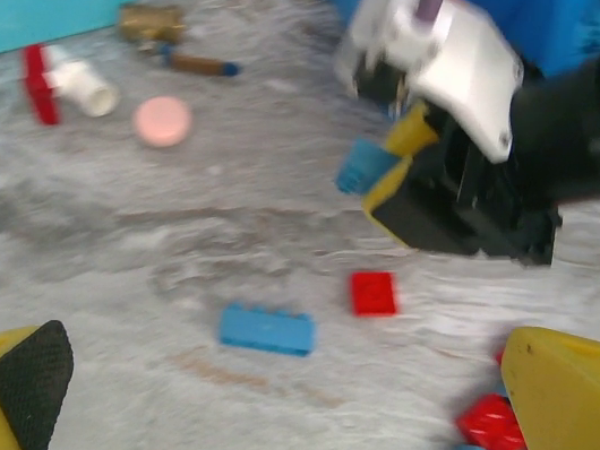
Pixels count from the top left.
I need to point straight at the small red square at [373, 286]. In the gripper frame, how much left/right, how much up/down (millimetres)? It's 68mm to the right and 139mm down.
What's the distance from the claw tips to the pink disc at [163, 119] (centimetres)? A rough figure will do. Around 32cm to the pink disc at [163, 119].
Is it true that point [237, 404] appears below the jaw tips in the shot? Yes.
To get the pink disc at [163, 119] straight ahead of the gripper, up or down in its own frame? The gripper should go down.
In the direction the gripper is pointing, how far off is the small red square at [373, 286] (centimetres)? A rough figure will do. Around 20cm to go.
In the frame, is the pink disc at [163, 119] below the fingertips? No.
